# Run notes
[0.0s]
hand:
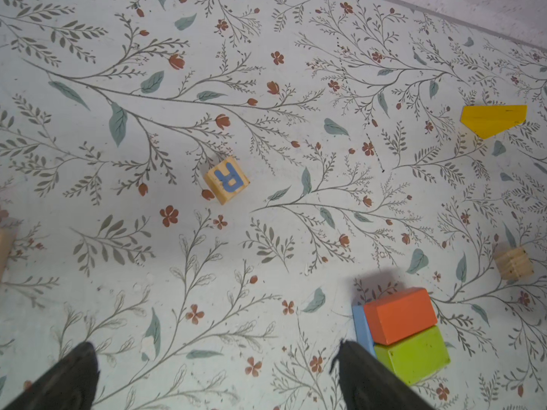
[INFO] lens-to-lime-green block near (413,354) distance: 0.24 m
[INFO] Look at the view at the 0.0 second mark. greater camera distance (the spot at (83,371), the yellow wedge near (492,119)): the yellow wedge near (492,119)
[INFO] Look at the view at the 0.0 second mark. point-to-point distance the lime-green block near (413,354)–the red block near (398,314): 0.03 m
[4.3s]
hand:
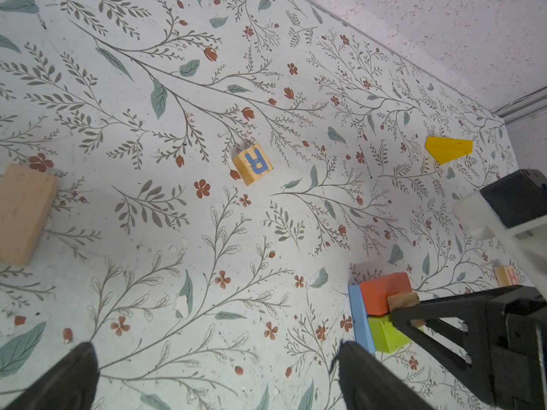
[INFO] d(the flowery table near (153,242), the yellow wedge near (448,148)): 0.48 m
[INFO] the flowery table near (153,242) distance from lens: 0.19 m
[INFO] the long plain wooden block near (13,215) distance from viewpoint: 0.13 m
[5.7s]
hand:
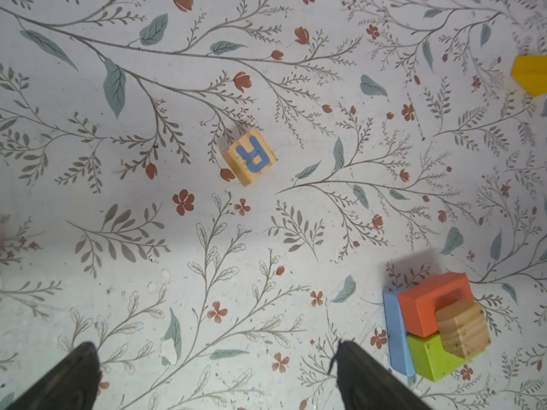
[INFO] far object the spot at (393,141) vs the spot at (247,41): the spot at (393,141)
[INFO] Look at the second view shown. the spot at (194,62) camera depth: 0.27 m
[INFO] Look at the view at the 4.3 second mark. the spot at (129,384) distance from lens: 0.16 m
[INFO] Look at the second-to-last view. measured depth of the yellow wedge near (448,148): 0.48 m
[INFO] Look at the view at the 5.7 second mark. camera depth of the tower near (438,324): 0.23 m
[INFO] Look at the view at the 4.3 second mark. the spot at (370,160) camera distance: 0.39 m
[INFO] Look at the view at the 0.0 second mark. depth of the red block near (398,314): 0.24 m
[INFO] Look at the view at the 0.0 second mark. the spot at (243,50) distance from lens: 0.29 m
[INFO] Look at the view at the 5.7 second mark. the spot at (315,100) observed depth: 0.24 m
